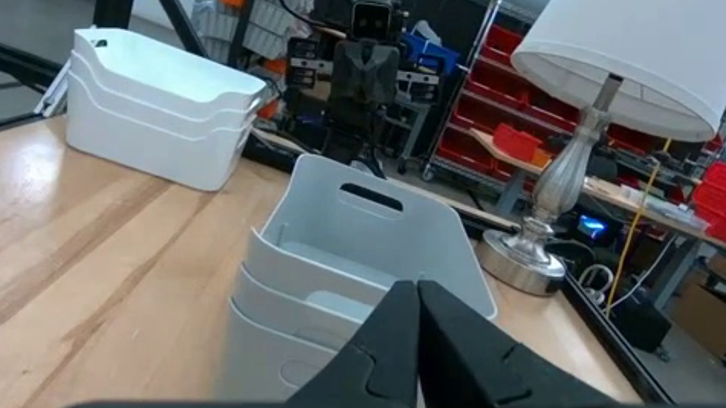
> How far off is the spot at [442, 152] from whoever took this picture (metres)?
Approximately 4.680 metres
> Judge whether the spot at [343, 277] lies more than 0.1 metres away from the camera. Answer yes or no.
Yes
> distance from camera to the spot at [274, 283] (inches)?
Approximately 9.1 inches
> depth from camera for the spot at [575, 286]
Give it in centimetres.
Approximately 67.9 centimetres
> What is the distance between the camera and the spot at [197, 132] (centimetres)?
Approximately 53.0 centimetres
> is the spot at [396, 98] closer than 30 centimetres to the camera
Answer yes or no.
No
